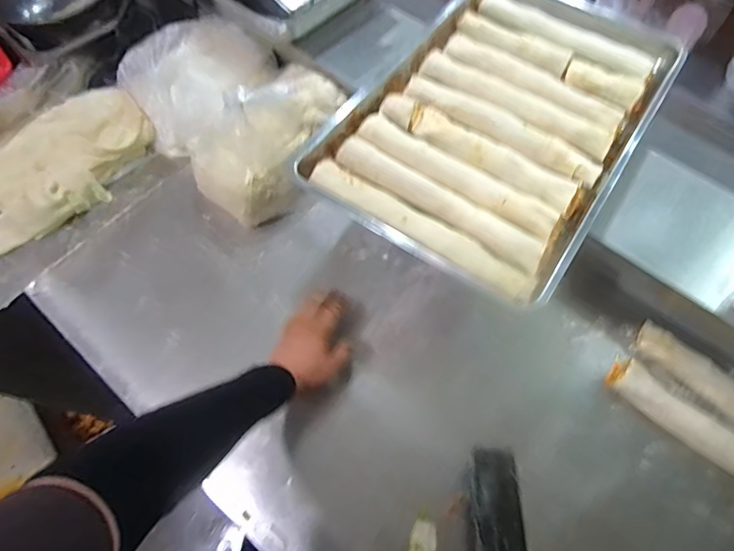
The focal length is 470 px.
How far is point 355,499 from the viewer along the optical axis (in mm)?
655

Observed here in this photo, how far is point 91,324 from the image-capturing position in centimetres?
78.8

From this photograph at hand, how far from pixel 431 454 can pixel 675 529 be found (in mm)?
337

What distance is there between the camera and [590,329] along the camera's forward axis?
690mm

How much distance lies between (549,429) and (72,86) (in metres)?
1.10

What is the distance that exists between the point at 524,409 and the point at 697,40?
2038 millimetres

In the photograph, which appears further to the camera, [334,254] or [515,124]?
[334,254]

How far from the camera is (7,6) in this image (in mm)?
1065

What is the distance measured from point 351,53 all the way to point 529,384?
62.6cm

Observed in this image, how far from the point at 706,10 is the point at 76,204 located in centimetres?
235.2

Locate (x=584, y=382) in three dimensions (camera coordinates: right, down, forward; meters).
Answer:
(0.321, 0.157, 0.663)

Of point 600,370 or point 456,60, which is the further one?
point 456,60

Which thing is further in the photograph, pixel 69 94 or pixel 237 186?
pixel 69 94

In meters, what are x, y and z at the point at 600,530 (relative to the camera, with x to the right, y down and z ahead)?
(0.315, 0.342, 0.611)

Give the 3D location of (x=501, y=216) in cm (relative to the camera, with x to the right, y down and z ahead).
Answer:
(18.4, -8.1, 61.8)

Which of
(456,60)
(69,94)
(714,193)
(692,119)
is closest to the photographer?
(714,193)

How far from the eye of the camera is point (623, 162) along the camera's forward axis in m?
0.63

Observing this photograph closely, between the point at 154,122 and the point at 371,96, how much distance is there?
0.42 meters

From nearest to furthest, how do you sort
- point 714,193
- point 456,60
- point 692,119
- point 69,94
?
point 714,193 → point 456,60 → point 69,94 → point 692,119

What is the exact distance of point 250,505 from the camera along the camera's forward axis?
656mm

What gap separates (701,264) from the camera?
0.66m

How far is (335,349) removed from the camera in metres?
0.68

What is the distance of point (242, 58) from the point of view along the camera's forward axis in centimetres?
91.5
